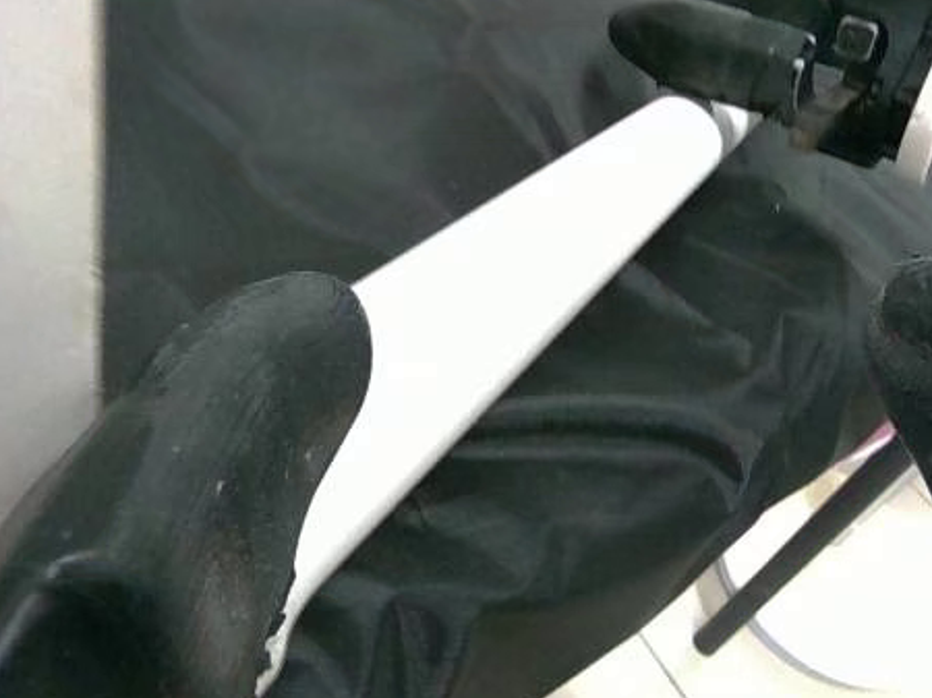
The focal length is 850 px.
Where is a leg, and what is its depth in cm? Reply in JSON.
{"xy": [537, 212], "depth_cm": 19.3}
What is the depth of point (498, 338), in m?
0.166
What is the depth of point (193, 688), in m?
0.062
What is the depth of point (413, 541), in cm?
16.3
